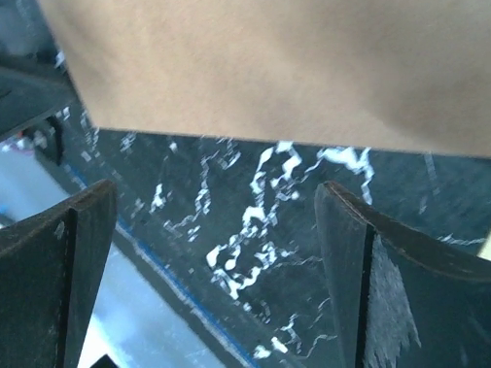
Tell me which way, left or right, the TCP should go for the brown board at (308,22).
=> Right
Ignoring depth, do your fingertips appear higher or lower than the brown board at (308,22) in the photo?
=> Lower
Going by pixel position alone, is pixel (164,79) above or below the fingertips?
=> Above
